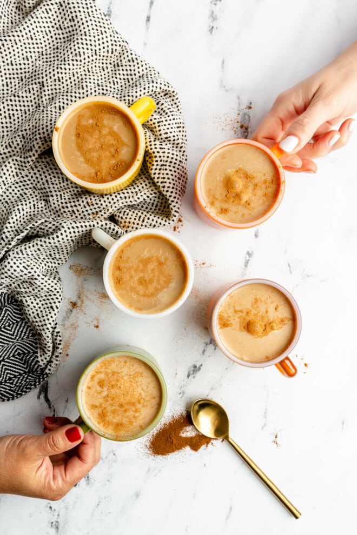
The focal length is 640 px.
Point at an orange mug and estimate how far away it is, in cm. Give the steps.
Position in the image: (277, 360)
Edges: (216, 293), (296, 368)
Span in the image = √((296 − 216)² + (368 − 293)²) = 110 px
True span ≈ 10.7 cm
Depth = focal length × true span ÷ span in the image = 640 × 10.7 ÷ 110 = 62.3 cm
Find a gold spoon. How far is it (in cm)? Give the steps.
Position in the image: (220, 429)
Edges: (194, 402), (299, 516)
Span in the image = √((299 − 194)² + (516 − 402)²) = 155 px
True span ≈ 16.3 cm
Depth = focal length × true span ÷ span in the image = 640 × 16.3 ÷ 155 = 67.3 cm
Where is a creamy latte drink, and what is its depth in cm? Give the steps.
Position in the image: (98, 142)
Edges: (91, 102), (105, 182)
Span in the image = √((105 − 91)² + (182 − 102)²) = 81 px
True span ≈ 7.7 cm
Depth = focal length × true span ÷ span in the image = 640 × 7.7 ÷ 81 = 60.8 cm
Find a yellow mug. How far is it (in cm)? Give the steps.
Position in the image: (135, 121)
Edges: (69, 178), (148, 97)
Span in the image = √((148 − 69)² + (178 − 97)²) = 113 px
True span ≈ 10.6 cm
Depth = focal length × true span ÷ span in the image = 640 × 10.6 ÷ 113 = 60.0 cm
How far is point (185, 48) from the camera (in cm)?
68.4
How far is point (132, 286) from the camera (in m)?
0.611
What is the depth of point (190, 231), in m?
0.683
